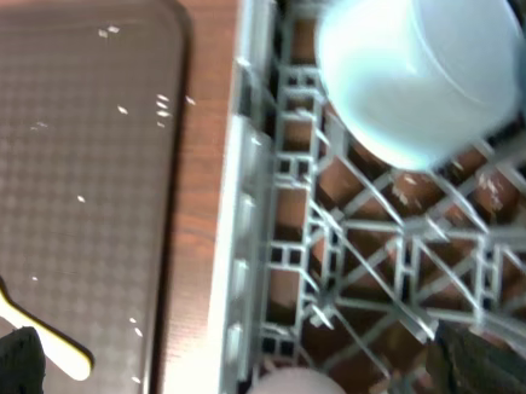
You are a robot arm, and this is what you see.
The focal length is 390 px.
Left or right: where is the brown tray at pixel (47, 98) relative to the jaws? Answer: left
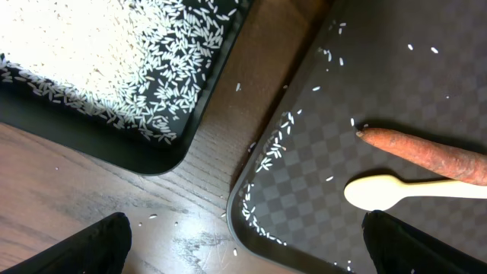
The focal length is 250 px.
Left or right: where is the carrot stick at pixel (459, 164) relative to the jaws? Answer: right
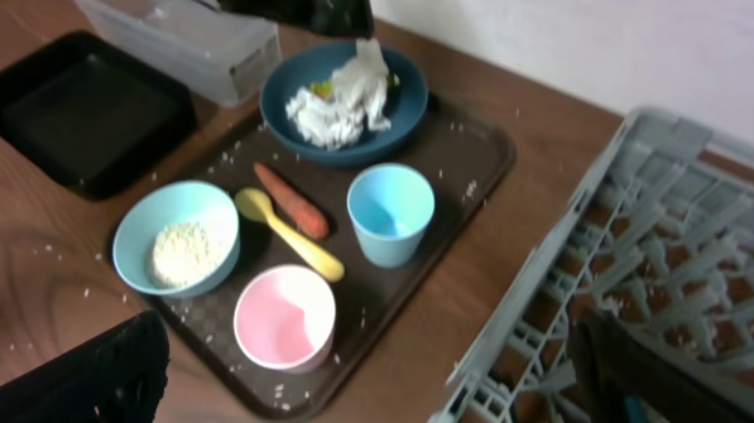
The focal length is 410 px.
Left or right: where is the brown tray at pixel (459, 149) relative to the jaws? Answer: right
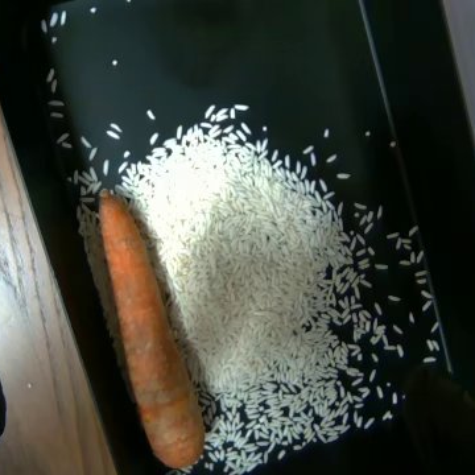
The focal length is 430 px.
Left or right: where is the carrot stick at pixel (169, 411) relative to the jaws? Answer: left
